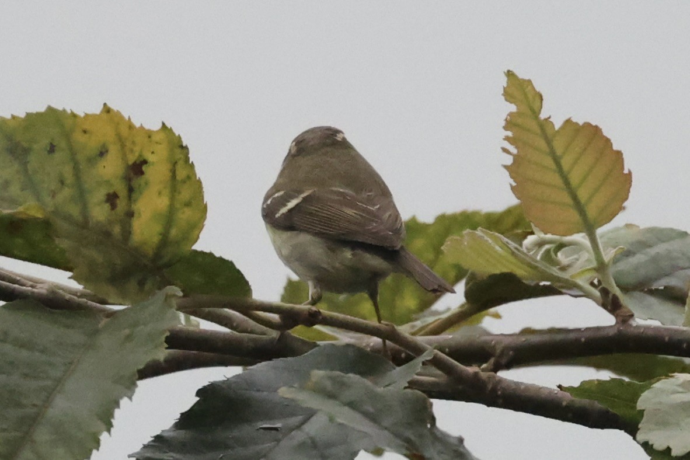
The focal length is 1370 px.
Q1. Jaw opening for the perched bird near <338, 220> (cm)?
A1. Looks like 4.9 centimeters.

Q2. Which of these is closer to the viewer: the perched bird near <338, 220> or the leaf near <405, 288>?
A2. Should be the leaf.

